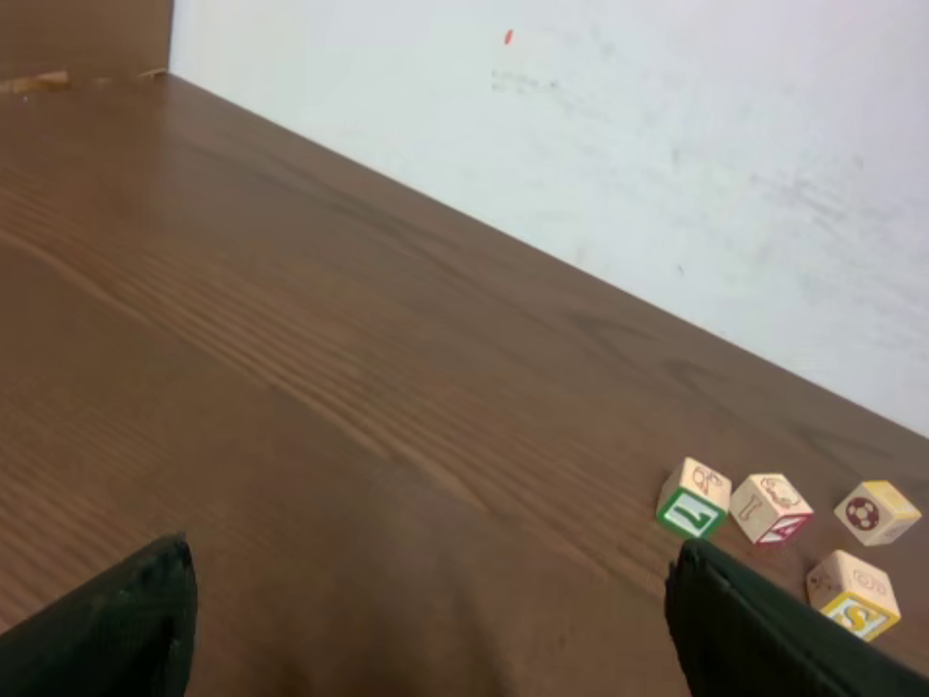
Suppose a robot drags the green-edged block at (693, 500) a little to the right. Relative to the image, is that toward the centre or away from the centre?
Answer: away from the centre
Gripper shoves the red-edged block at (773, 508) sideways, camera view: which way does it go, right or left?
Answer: right
